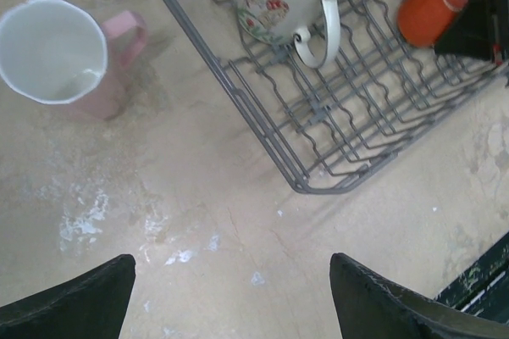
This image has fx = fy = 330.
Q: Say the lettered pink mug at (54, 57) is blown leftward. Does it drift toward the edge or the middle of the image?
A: the edge
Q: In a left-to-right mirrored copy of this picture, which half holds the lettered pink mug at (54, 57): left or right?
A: right
